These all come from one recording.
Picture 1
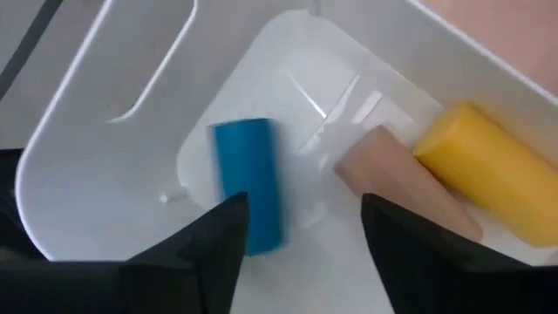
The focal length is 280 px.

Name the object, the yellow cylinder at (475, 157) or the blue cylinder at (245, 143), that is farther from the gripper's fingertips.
yellow cylinder

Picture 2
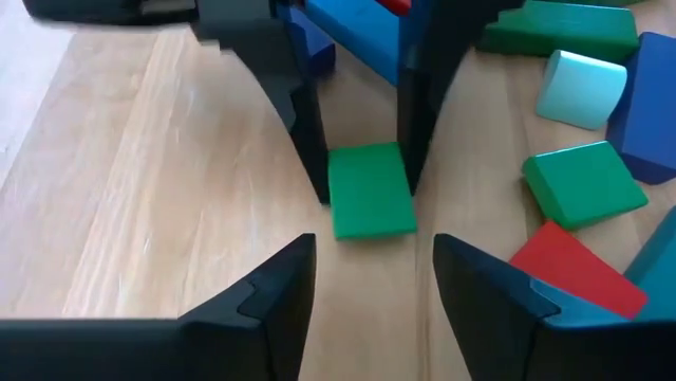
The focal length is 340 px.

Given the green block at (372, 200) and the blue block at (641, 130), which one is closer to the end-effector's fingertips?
green block

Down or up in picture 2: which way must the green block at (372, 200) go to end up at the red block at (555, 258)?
down

